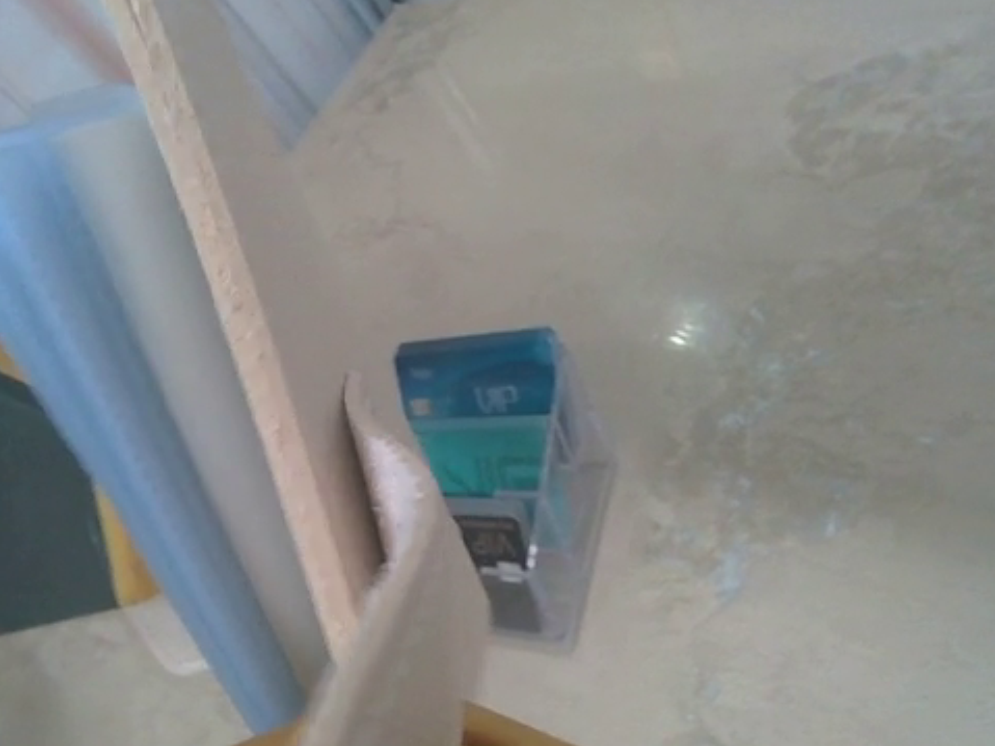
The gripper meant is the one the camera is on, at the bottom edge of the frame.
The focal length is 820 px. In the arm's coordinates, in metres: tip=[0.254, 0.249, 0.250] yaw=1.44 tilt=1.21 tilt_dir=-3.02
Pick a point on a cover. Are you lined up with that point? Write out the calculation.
Cover: at (227, 300)
Going straight down, the gripper lands: below the picture
Gap right in the picture ≈ 0.011 m
Gap up in the picture ≈ 0.026 m
Picture right, in the arm's axes = (cos(yaw), sin(yaw)) = (cos(1.44), sin(1.44)) = (0.130, 0.991)
Picture up, in the arm's axes = (-sin(yaw), cos(yaw)) = (-0.991, 0.130)
Move = gap right × picture right + gap up × picture up = 0.011 × (0.130, 0.991) + 0.026 × (-0.991, 0.130) = (-0.024, 0.014) m
Goal = tip + move = (0.254, 0.249) + (-0.024, 0.014) = (0.230, 0.263) m
Length of the move = √((-0.024)² + 0.014²) = 0.028 m
Lined up (within 0.02 m)? 0.028 ≥ 0.02, so no
